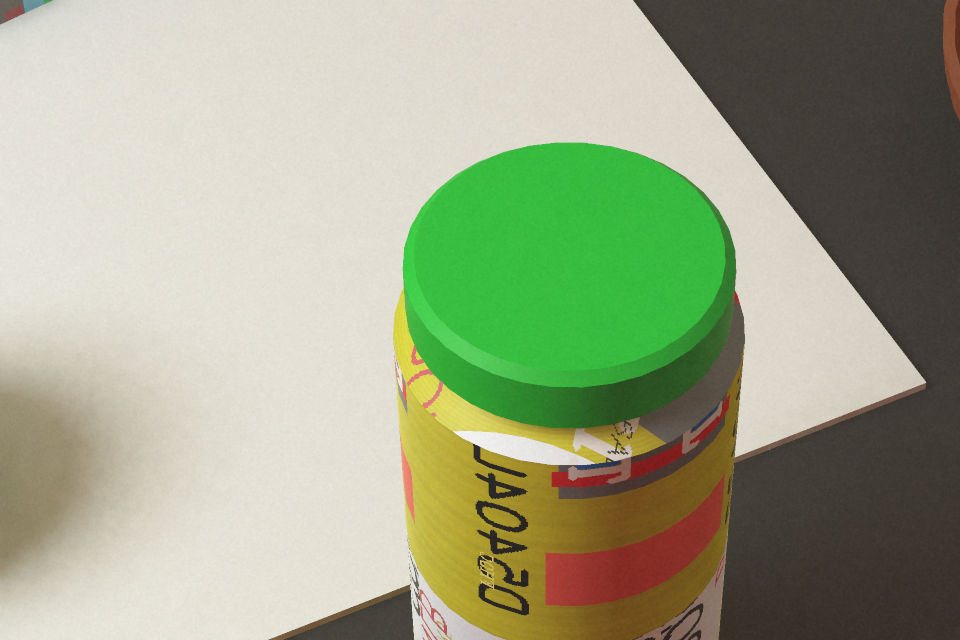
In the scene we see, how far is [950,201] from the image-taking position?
0.663 meters

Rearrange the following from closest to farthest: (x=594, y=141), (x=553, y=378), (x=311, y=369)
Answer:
(x=553, y=378)
(x=311, y=369)
(x=594, y=141)

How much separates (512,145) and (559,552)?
23.7 centimetres

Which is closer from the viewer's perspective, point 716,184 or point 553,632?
point 553,632

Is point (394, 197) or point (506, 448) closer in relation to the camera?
point (506, 448)

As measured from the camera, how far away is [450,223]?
44.9 cm

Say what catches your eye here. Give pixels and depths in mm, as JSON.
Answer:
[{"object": "jar", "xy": [568, 400], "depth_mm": 429}]

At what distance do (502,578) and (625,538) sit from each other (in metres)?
0.026

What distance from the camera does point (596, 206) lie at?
17.76 inches

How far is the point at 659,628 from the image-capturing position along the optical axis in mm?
484

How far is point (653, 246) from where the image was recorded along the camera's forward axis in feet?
1.458

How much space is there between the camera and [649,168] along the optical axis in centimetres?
45.7

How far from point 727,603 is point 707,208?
6.14 inches

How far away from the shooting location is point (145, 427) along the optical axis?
61.5cm

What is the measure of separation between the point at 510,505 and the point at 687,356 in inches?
1.74

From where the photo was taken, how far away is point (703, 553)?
1.569 ft

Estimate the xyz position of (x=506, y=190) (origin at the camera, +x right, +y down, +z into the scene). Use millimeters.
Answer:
(5, -23, 454)

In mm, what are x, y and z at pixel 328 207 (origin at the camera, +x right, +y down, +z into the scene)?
(-40, -30, 663)
